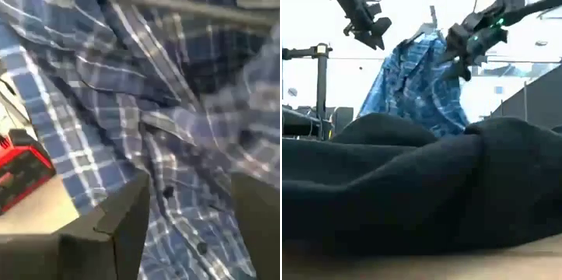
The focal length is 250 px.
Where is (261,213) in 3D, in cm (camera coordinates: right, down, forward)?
(3.8, 2.3, 7.5)

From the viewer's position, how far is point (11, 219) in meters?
1.688

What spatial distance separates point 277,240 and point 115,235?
4.5 cm

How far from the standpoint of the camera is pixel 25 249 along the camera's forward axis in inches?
1.44

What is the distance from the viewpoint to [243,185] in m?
0.089

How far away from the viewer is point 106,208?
2.83 inches

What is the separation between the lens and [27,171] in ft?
5.439

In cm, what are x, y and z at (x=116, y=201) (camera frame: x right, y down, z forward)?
(-0.7, 1.8, 7.6)

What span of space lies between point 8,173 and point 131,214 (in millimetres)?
1719

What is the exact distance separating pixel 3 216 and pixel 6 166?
39.3 cm

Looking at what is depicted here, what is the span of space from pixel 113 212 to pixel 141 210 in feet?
0.055

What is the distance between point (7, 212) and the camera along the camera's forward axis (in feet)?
5.696

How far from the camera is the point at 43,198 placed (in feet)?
5.593

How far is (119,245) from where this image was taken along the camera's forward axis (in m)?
0.062

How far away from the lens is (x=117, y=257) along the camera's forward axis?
6.2cm

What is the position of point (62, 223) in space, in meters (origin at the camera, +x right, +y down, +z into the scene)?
(-0.448, 0.492, 1.537)

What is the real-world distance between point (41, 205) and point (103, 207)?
5.777 feet
